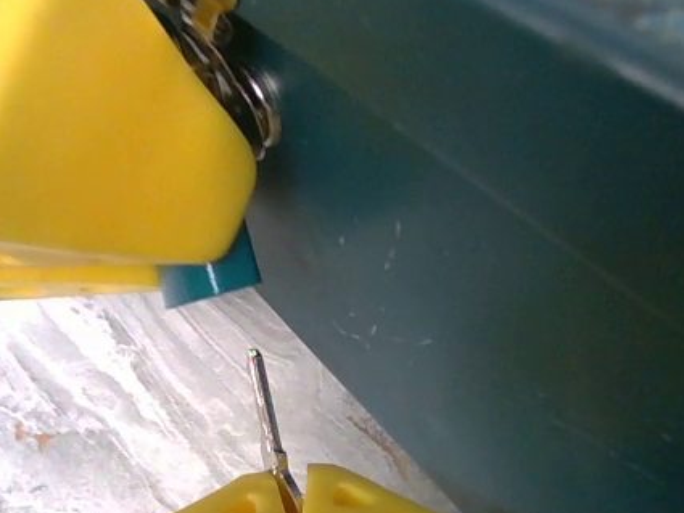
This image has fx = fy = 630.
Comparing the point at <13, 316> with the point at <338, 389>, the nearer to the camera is the point at <338, 389>.
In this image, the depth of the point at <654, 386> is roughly 6 centimetres.
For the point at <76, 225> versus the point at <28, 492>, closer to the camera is the point at <76, 225>.
